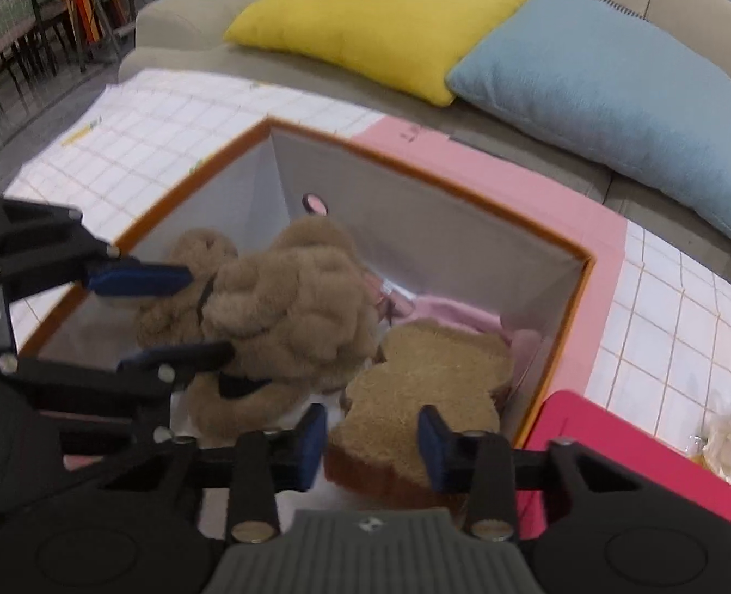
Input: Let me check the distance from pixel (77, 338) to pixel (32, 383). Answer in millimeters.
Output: I get 107 millimeters.
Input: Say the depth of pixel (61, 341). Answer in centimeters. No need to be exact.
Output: Depth: 17 centimeters.
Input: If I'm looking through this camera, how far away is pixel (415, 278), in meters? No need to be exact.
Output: That's 0.28 meters.
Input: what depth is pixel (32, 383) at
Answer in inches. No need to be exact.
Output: About 4 inches from the camera.
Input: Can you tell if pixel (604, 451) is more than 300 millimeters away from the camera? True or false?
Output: False.
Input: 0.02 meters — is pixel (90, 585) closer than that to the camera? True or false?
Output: False.
